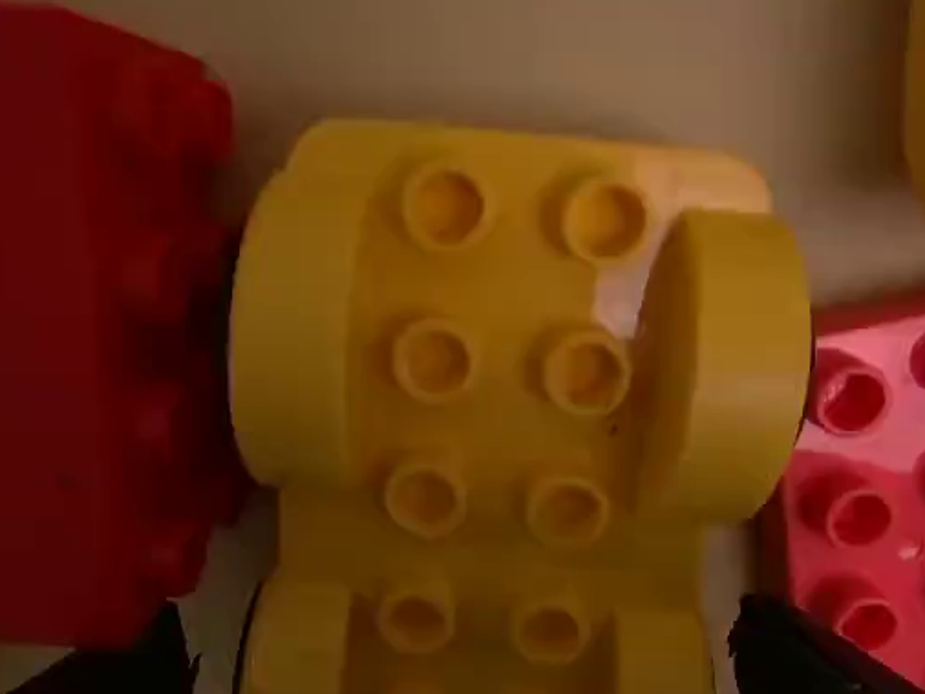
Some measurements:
### Which way is the flat studded plastic block at (x=911, y=484) from the hand, and how far along each of the hand's axes?
right: 58 mm; up: 20 mm; forward: 7 mm

### what's the in-plane offset to the long plastic block at (x=44, y=318) from the tool tip's line
left: 39 mm; up: 49 mm

